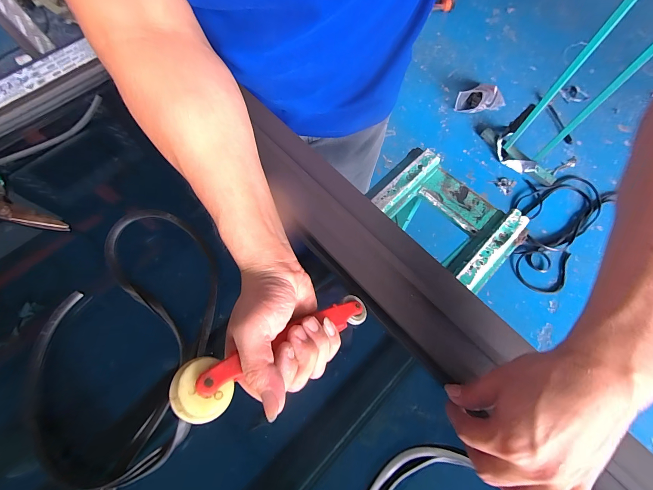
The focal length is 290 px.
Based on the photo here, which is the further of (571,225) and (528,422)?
(571,225)

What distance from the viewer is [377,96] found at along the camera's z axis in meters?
0.44

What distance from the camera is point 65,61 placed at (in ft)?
1.58

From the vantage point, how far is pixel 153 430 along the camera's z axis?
0.983ft

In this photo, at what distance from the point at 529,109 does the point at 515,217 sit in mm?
1589

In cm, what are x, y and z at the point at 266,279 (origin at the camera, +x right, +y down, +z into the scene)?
(-5.1, 2.9, 25.2)

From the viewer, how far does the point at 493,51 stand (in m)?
1.84

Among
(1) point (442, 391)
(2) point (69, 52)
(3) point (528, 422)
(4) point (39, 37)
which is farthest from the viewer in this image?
(4) point (39, 37)

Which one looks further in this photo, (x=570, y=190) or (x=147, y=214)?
(x=570, y=190)

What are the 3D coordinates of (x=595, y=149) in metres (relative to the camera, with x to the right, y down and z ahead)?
(1.484, -0.523, 1.625)

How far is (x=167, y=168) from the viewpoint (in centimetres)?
229.2

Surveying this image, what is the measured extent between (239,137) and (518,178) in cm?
157.8

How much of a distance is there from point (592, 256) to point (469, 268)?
4.349 feet

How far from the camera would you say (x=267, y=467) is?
327 mm

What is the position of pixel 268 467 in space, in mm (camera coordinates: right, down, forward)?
(-65, 246, 327)

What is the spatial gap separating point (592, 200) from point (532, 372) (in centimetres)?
163.9

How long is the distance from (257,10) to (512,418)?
0.39 metres

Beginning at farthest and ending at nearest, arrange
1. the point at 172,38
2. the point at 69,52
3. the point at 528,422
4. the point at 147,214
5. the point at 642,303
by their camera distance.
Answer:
the point at 69,52
the point at 147,214
the point at 172,38
the point at 528,422
the point at 642,303

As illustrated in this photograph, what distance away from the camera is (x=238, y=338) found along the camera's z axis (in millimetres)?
220

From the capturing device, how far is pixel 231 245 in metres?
0.26

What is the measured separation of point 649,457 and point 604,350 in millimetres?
194

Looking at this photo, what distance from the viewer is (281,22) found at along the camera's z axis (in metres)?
0.26

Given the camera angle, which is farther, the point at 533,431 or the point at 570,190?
the point at 570,190
